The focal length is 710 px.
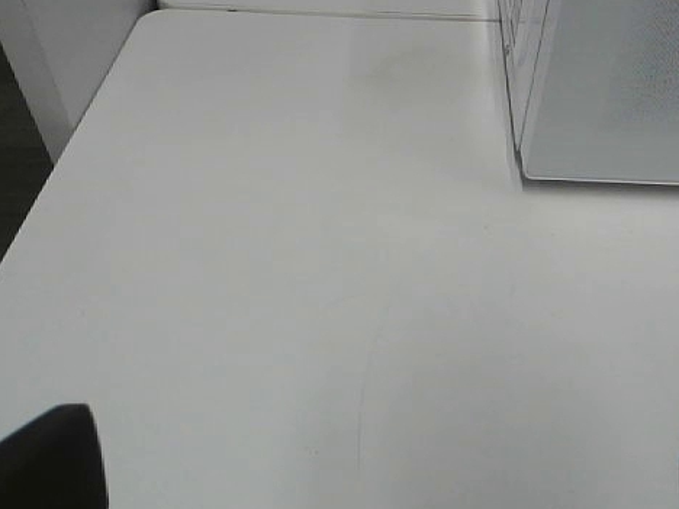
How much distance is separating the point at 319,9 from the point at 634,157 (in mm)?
370

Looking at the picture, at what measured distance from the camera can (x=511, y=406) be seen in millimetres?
412

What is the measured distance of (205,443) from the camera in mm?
406

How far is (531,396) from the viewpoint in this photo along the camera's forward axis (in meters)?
0.416

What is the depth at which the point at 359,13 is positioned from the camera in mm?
719

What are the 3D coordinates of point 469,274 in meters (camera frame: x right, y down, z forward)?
(0.088, 0.014, 0.482)

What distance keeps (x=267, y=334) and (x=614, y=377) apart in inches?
8.43

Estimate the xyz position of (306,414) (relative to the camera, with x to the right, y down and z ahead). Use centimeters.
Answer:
(-1.9, 9.2, 41.5)

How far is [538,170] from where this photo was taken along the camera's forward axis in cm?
51.5

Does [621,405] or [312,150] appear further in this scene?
[312,150]

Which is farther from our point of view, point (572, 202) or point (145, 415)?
point (572, 202)

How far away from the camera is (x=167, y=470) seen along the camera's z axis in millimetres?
396

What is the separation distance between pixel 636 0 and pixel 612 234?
16.2 cm

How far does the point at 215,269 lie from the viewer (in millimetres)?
495

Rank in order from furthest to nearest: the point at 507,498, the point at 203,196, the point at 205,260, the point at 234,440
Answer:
the point at 203,196
the point at 205,260
the point at 234,440
the point at 507,498

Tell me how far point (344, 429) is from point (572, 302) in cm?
17.3

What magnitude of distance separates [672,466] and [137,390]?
1.003 feet

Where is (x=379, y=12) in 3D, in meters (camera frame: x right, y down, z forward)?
(0.040, -0.243, 0.720)

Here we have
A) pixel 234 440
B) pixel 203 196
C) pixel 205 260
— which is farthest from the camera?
pixel 203 196

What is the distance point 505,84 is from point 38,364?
43.3cm

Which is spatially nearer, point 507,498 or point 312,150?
point 507,498

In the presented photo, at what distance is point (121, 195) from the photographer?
21.61 inches

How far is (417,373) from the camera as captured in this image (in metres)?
0.430
